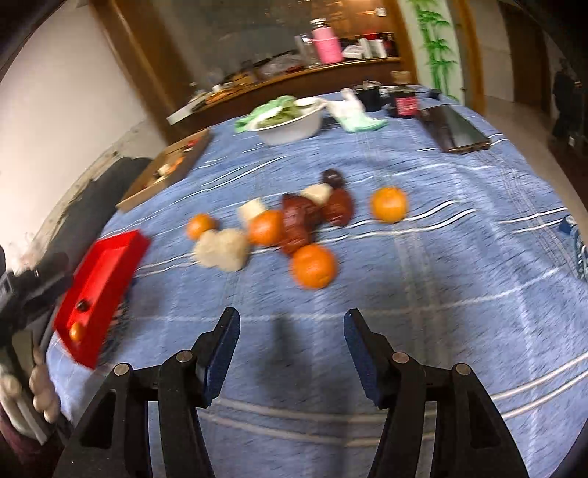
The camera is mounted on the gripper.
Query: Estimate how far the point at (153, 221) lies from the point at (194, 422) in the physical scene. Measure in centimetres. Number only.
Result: 41.3
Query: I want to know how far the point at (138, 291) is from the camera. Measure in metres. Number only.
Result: 0.252
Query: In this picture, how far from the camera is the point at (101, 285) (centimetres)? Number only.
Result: 30.9
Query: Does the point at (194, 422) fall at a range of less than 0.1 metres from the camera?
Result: yes
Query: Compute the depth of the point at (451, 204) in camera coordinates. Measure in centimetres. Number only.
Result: 16.8
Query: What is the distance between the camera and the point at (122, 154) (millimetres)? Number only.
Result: 1153
